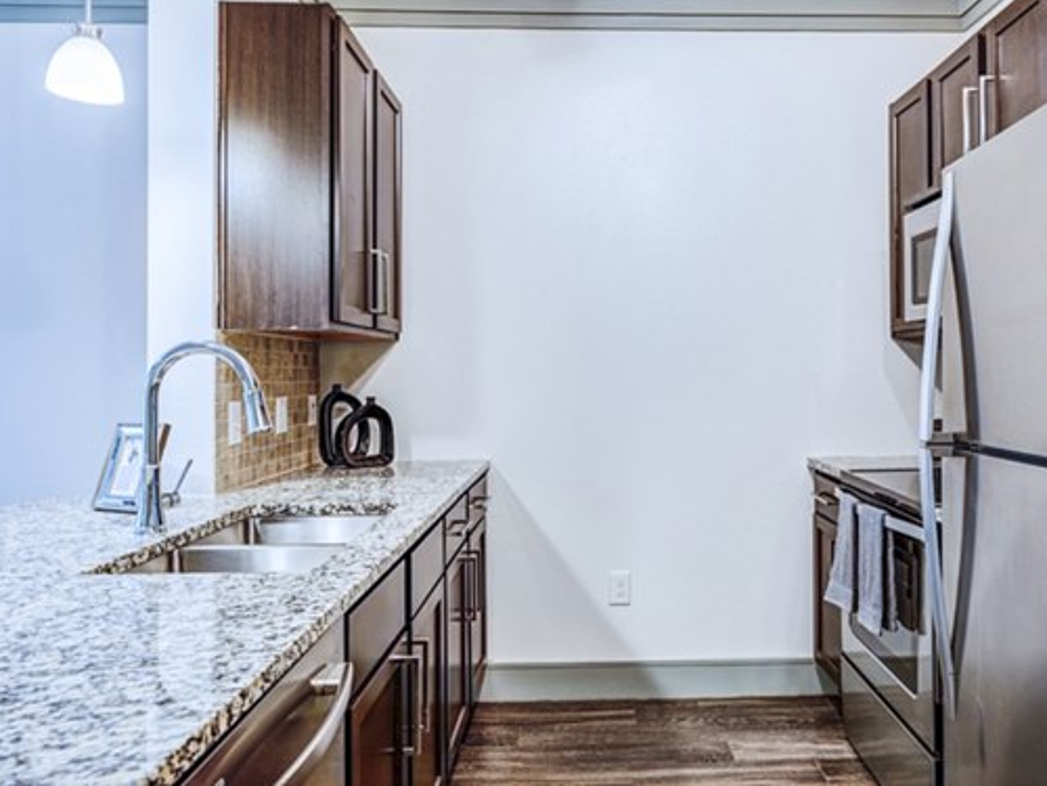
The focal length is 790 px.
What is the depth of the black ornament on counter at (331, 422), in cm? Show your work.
Edge pixels: (345, 389), (323, 462)
True size ≈ 27.2 cm
Size in pixels = √((345 − 323)² + (462 − 389)²) = 76 px
Depth = focal length × true size ÷ size in pixels = 790 × 27.2 ÷ 76 = 282.7 cm
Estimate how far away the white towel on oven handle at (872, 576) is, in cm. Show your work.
Edge pixels: (871, 505), (870, 632)
True size ≈ 36.3 cm
Size in pixels = √((871 − 870)² + (632 − 505)²) = 127 px
Depth = focal length × true size ÷ size in pixels = 790 × 36.3 ÷ 127 = 225.8 cm
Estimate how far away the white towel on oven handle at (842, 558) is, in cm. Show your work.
Edge pixels: (842, 491), (838, 607)
True size ≈ 35.8 cm
Size in pixels = √((842 − 838)² + (607 − 491)²) = 116 px
Depth = focal length × true size ÷ size in pixels = 790 × 35.8 ÷ 116 = 243.8 cm
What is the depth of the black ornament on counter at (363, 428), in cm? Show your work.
Edge pixels: (368, 396), (368, 467)
True size ≈ 25.8 cm
Size in pixels = 467 − 396 = 71 px
Depth = focal length × true size ÷ size in pixels = 790 × 25.8 ÷ 71 = 287.1 cm
